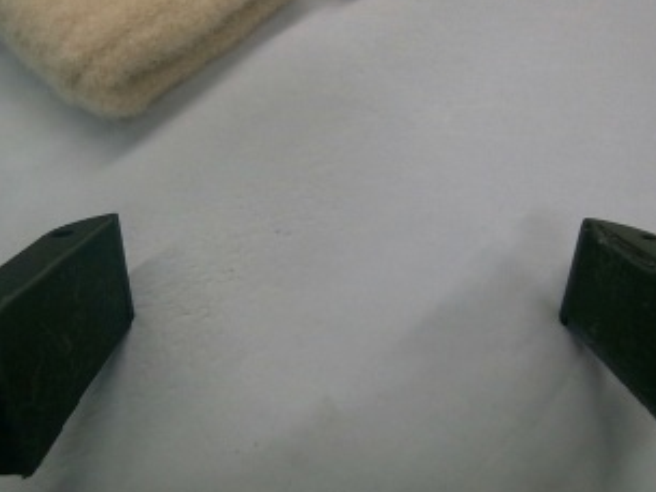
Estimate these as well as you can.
| range delta the spot at <48, 119> minus the spot at <76, 374> | 1.8 inches |
| the spot at <471, 80> distance from viewpoint | 5.0 inches |
| farther target (the spot at <285, 424>, the spot at <527, 31>) | the spot at <527, 31> |
| the spot at <210, 456> / the spot at <251, 85> distance | 3.5 inches |
| less depth (the spot at <210, 456> vs the spot at <251, 85>) | the spot at <210, 456> |
